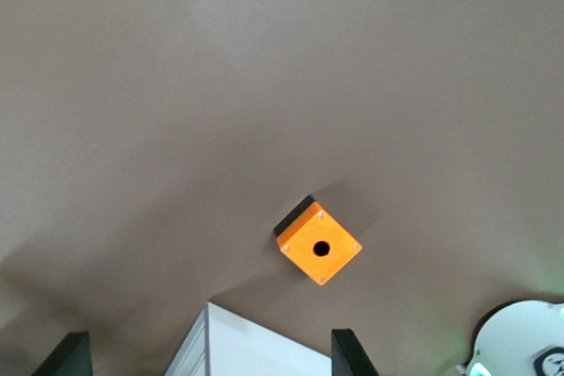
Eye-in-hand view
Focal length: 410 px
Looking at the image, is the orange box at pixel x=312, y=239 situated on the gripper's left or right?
Right, no doubt.
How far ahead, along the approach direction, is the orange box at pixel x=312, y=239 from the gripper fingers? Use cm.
Roughly 33.5 centimetres ahead of the tips.
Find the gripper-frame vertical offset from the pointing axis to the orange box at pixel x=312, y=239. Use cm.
You'd move 4.1 centimetres down.
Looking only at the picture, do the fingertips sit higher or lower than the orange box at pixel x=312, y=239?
In the picture, the fingertips appear lower than the orange box at pixel x=312, y=239.
